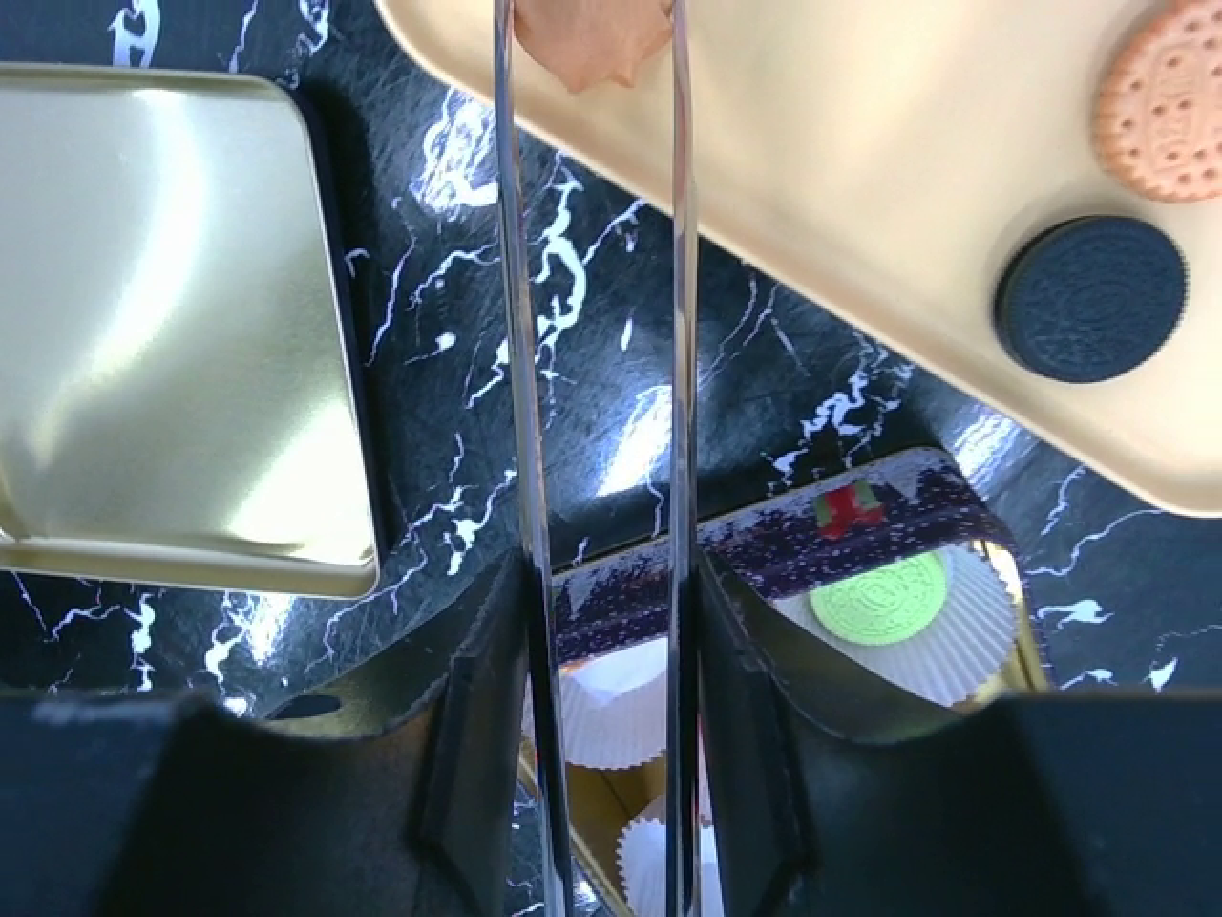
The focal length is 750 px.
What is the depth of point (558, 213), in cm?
22.2
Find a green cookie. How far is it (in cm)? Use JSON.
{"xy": [884, 606], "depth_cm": 24.9}
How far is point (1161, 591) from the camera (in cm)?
25.1
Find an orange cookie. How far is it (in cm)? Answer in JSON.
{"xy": [1159, 100], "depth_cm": 18.0}
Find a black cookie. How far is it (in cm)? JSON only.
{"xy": [1093, 295], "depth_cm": 20.0}
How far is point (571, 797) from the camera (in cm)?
27.9
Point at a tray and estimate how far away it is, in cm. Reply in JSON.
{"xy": [180, 444], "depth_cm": 27.1}
